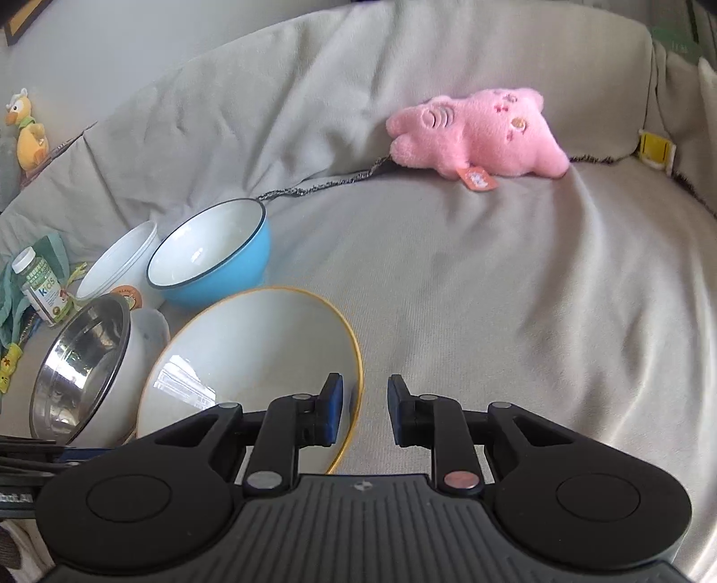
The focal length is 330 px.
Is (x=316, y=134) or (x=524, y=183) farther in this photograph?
(x=316, y=134)

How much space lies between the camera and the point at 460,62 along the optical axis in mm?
389

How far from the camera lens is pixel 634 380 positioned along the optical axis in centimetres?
17.2

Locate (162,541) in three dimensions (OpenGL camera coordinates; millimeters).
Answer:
(-32, -37, -36)

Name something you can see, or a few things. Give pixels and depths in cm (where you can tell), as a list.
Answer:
- sofa cover (516, 292): 25.5 cm
- vitamin bottle (41, 287)
- pink plush toy (475, 130): 36.7 cm

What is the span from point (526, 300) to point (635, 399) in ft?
0.389

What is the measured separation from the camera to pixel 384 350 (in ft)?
0.815

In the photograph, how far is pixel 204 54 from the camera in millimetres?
376

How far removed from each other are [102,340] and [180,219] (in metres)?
0.325

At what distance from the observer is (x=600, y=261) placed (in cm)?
24.9

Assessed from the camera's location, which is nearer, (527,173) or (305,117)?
(527,173)

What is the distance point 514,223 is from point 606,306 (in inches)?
5.21

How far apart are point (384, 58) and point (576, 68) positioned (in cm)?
31.8

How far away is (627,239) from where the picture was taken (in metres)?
0.265

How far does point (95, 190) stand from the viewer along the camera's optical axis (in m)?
0.499

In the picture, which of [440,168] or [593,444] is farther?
[440,168]

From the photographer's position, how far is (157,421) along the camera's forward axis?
0.548ft

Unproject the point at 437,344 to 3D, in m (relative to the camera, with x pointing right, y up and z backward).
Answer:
(0.054, -0.030, -0.241)
